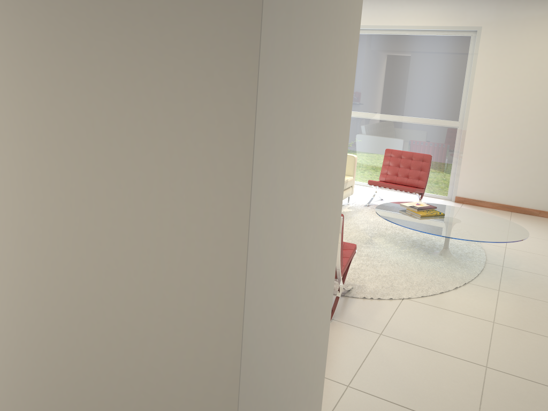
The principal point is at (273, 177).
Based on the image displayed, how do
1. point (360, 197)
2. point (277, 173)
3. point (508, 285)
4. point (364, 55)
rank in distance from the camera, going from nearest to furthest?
point (277, 173), point (508, 285), point (360, 197), point (364, 55)

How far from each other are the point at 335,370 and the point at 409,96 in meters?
5.76

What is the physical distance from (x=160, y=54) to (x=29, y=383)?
1565mm

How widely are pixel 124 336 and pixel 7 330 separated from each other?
716 mm

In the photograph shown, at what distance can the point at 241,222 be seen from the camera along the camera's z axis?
139 centimetres

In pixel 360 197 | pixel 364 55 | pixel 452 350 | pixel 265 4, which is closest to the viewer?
pixel 265 4

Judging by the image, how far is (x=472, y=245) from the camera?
5.46 metres

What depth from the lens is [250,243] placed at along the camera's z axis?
1.41 meters

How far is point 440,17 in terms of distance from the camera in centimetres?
730

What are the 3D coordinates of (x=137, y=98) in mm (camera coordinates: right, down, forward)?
(-437, -253, 1513)

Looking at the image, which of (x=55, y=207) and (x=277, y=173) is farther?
(x=55, y=207)

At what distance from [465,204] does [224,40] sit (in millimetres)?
6969

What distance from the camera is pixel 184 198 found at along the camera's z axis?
148 cm

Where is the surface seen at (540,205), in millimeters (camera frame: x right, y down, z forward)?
(3956, 420, 7040)

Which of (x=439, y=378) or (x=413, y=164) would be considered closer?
(x=439, y=378)

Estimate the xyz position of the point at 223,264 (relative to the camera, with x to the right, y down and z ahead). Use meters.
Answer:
(-0.15, 0.27, 1.45)

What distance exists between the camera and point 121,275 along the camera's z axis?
1.67 meters

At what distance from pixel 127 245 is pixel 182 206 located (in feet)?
0.97

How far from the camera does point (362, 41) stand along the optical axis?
315 inches

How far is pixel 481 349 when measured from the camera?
10.7 ft

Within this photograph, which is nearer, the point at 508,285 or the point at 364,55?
the point at 508,285

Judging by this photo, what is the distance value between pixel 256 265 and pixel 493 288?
361 centimetres

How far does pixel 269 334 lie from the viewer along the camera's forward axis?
164 centimetres
